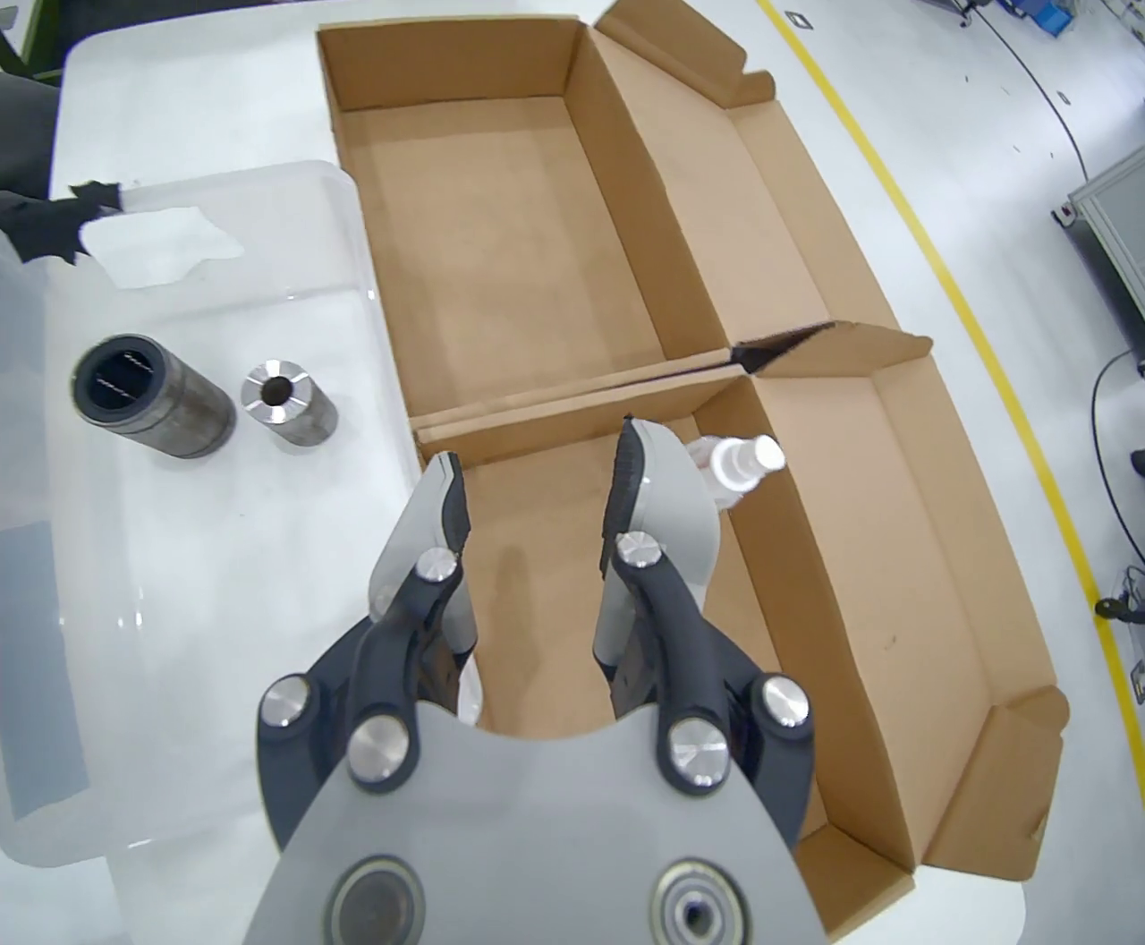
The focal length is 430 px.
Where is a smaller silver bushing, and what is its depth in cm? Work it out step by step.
Pixel: (288, 403)
Opposite edges: (253, 369), (325, 440)
Apparent size = sqrt((325 - 253)**2 + (440 - 369)**2) = 101 px
Physical size ~ 5.8 cm
Distance from the camera = focal length * physical size / apparent size = 430 * 5.8 / 101 = 24.7 cm
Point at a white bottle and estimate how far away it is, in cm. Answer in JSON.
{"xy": [739, 462], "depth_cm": 19.1}
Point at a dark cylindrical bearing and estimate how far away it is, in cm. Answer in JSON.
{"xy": [152, 399], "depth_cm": 20.5}
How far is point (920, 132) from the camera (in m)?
1.632
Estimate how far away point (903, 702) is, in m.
0.254
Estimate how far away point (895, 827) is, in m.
0.229
